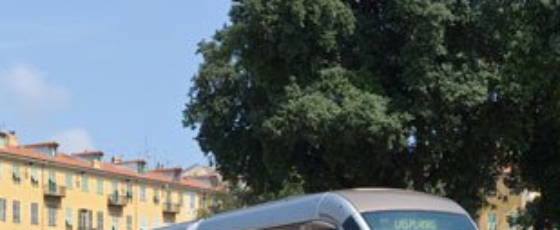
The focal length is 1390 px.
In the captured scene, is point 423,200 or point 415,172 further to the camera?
point 415,172

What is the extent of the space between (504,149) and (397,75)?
4.51 meters

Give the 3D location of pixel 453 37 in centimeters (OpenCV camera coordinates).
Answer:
(465, -208, 3777)

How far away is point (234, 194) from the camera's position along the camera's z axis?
71.3 m

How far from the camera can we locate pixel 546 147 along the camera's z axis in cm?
4158

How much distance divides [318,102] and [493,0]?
5.65m

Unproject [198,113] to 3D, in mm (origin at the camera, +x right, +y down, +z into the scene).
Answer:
(-2651, -61, 45081)

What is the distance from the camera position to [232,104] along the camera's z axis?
44081 millimetres

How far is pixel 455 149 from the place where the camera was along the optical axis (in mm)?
38500

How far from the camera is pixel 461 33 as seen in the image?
124 feet

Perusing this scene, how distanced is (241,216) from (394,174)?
16172mm

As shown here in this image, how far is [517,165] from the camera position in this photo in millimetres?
42961

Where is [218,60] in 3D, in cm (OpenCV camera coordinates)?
(-203, -179, 4578)

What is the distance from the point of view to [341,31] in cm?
3761

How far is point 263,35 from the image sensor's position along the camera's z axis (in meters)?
37.4

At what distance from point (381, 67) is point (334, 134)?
352 centimetres

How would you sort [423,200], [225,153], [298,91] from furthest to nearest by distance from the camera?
[225,153], [298,91], [423,200]

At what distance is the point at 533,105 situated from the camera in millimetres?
38067

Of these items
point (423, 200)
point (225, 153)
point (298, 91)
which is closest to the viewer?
point (423, 200)

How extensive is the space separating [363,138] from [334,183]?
143 inches

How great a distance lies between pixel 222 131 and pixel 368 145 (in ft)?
27.5

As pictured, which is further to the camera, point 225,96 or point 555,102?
point 225,96

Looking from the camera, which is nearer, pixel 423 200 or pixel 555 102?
pixel 423 200
